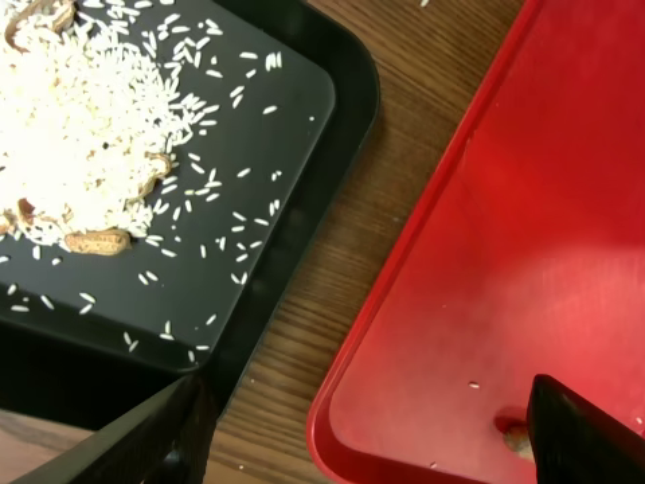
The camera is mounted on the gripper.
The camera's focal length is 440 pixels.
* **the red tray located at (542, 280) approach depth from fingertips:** 15.1 cm
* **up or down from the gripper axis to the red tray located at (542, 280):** down
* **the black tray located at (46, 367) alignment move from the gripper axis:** left 14.1 cm / down 5.9 cm
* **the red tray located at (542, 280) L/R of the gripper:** right
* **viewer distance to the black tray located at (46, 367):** 18.8 cm
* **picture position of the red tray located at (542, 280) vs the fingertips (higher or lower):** higher
